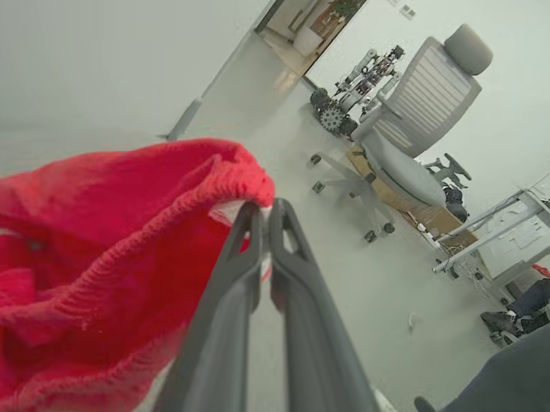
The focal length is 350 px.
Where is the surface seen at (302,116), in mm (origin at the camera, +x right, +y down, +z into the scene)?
(224, -728, 2782)

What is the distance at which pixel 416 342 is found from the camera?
1469 mm

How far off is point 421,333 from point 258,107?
5.212 ft

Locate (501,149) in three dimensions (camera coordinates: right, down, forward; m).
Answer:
(1.991, -0.503, 3.073)

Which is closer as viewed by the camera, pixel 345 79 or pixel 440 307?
pixel 440 307

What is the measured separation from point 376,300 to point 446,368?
39.6 centimetres

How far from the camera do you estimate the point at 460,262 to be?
2.663 meters

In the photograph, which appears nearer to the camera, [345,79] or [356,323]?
[356,323]

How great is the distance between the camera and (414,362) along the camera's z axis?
4.446 feet

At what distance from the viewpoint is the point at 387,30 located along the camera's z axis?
9.777 feet

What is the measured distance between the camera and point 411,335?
4.856 ft

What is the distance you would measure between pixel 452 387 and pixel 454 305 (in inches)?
28.77

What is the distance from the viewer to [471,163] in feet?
10.339

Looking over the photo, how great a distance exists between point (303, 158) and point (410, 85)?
27.85 inches

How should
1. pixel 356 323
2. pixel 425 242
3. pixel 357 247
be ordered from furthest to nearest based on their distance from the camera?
pixel 425 242, pixel 357 247, pixel 356 323

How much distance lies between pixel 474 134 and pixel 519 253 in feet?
3.503

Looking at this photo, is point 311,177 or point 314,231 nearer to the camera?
point 314,231

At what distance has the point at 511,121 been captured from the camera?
2992mm

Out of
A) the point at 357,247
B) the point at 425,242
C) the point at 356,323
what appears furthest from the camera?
the point at 425,242

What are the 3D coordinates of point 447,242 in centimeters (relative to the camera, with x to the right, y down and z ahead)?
(130.1, 27.3, 266.3)

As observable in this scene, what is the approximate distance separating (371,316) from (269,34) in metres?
3.480

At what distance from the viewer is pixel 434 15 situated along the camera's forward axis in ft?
9.416

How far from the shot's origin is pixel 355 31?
9.995 feet
